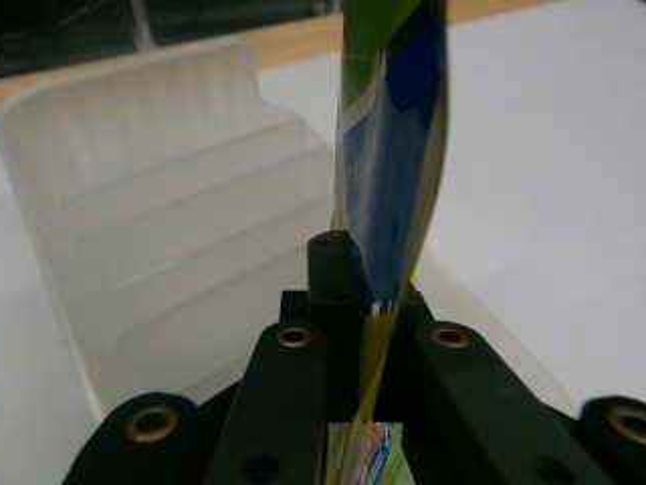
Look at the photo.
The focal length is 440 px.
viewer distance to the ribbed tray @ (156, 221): 22.7 cm
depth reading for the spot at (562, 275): 27.0 cm
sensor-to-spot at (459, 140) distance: 33.9 cm
